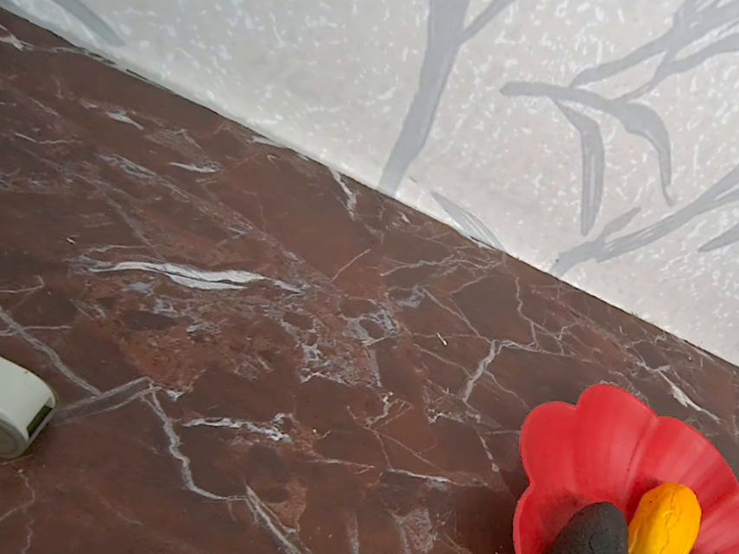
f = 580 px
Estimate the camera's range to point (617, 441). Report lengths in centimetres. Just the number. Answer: 41.4
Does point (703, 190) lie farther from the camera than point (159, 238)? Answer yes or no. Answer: yes
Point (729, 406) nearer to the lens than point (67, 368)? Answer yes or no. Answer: no
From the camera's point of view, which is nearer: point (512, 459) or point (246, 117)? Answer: point (512, 459)
